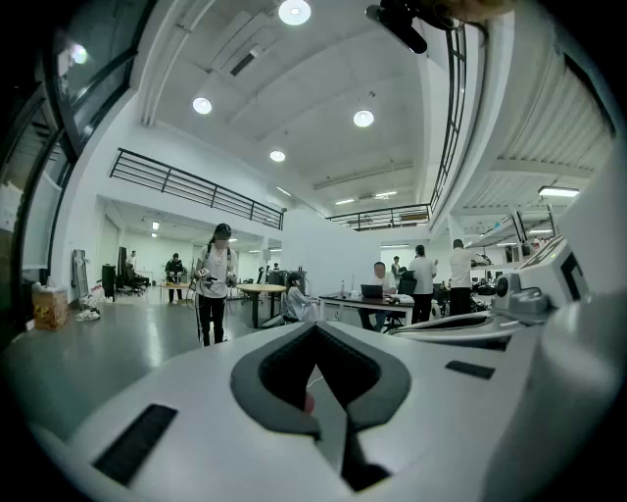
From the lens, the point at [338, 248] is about 4.90 meters away.
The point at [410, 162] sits 5.47 meters from the camera.
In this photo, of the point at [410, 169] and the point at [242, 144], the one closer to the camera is the point at [242, 144].
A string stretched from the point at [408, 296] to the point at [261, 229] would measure 5.20 meters.
